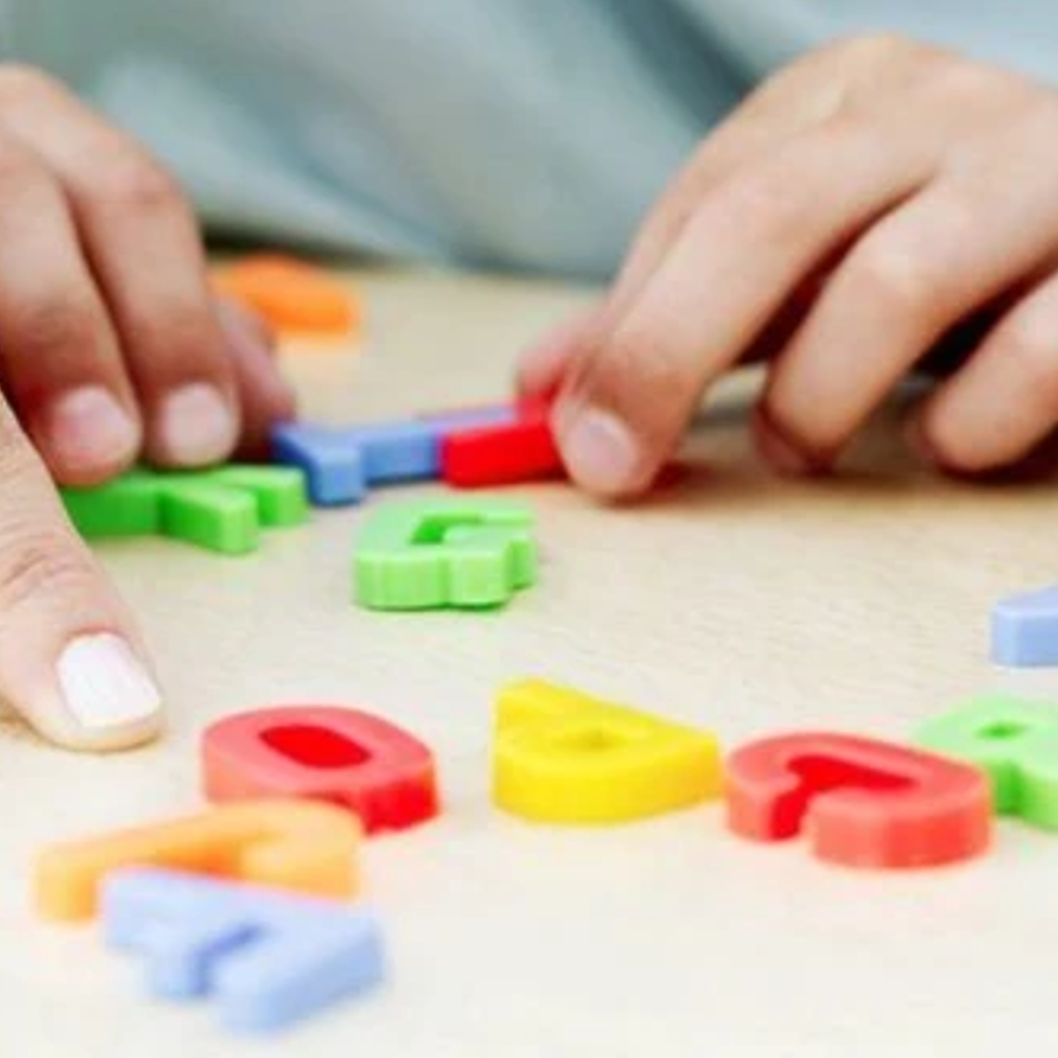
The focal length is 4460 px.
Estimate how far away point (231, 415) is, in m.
0.594
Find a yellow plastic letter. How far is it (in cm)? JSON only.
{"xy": [594, 760], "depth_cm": 44.5}
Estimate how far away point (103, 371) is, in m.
0.577
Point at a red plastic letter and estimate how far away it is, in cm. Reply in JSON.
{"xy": [858, 801], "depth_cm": 43.3}
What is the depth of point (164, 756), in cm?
46.6
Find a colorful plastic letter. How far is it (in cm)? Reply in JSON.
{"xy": [211, 852], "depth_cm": 42.7}
